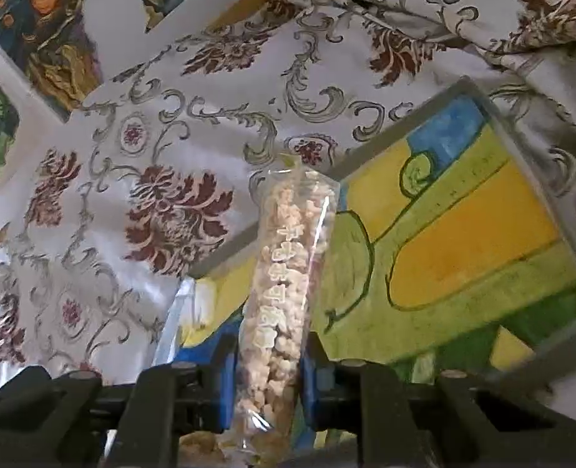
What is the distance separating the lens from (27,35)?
91.2 cm

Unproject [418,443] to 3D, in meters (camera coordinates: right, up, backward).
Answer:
(0.020, -0.032, -0.065)

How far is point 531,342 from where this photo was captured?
0.199 metres

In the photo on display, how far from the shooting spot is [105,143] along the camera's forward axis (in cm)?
68.7

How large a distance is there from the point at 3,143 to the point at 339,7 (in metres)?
0.891

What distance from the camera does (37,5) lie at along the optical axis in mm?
888

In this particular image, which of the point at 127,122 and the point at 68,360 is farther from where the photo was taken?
the point at 127,122

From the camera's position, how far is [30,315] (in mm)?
620

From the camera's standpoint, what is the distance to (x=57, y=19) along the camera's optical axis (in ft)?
3.005

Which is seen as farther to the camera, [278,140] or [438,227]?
[278,140]

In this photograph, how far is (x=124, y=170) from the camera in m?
0.637

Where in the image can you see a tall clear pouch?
[286,286]

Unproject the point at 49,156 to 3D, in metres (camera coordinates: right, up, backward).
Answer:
(-0.442, 0.145, -0.773)

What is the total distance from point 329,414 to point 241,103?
1.775 ft

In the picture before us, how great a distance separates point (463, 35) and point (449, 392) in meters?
0.412

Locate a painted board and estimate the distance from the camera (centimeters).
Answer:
[448, 236], 29.4 centimeters

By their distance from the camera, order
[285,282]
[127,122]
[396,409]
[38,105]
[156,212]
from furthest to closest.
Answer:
[38,105] > [127,122] > [156,212] > [285,282] > [396,409]

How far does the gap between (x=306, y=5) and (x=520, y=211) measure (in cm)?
61.3

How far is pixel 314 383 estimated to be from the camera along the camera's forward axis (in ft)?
0.328
